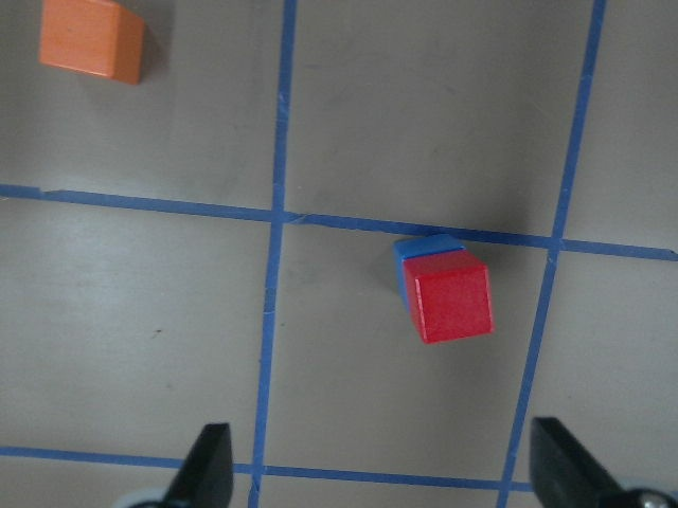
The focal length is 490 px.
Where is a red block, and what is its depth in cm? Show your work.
Location: (448, 283)
Opposite edges: (443, 253), (456, 338)
Span in the image = sqrt((456 - 443)^2 + (338 - 253)^2) = 86 px
Actual span ≈ 6.1 cm
Distance = focal length * actual span / span in the image = 490 * 6.1 / 86 = 34.8 cm
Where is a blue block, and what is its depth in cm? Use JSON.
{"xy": [436, 243], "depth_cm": 38.4}
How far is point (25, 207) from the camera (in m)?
0.396
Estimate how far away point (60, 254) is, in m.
0.405
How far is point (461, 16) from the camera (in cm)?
37.6
